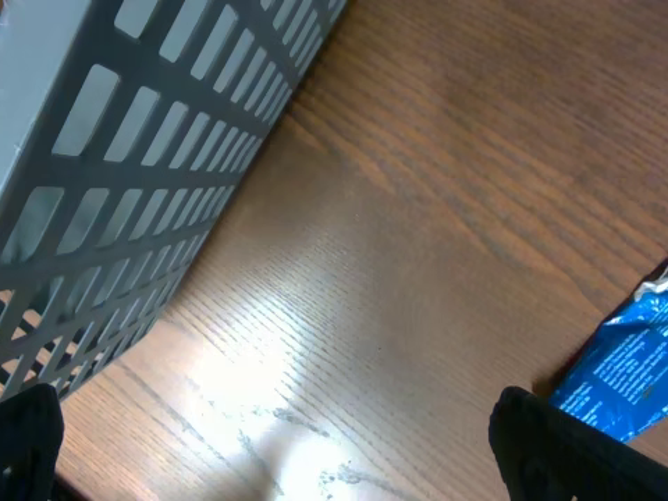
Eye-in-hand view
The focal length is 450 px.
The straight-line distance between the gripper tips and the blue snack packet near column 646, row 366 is 29.4 centimeters.
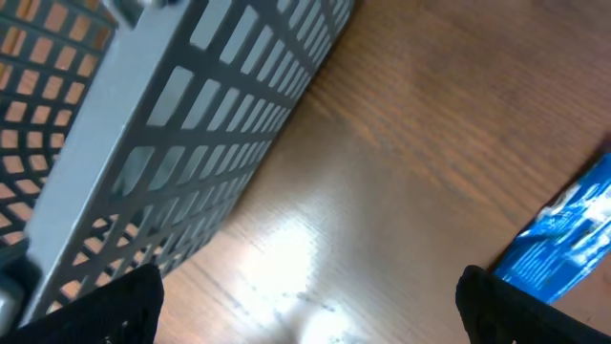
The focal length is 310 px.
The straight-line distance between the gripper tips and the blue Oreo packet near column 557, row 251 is 29.7 centimeters.
